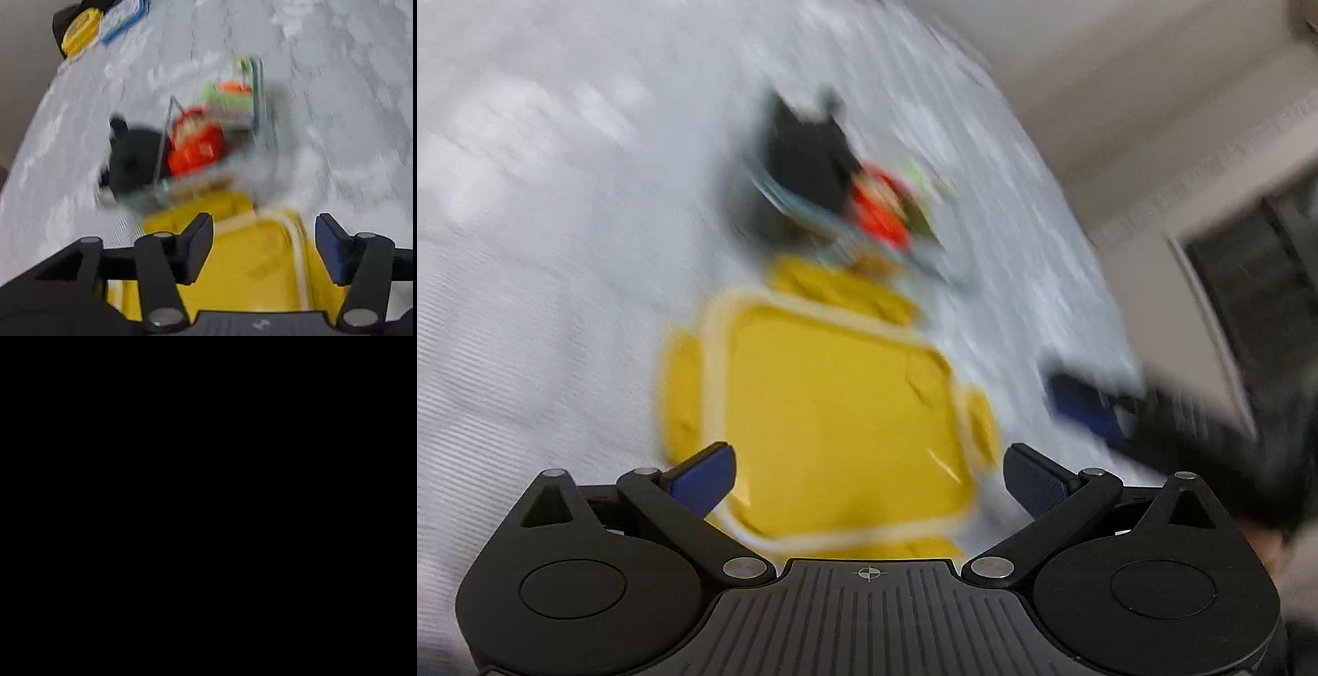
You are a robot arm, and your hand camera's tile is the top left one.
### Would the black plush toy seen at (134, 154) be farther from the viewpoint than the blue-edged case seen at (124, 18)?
Nope.

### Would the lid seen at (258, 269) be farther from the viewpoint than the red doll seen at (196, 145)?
Nope.

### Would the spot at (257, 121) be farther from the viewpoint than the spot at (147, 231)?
Nope.

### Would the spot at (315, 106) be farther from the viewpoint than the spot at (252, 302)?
Yep.

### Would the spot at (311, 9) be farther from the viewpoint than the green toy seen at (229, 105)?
Yep.

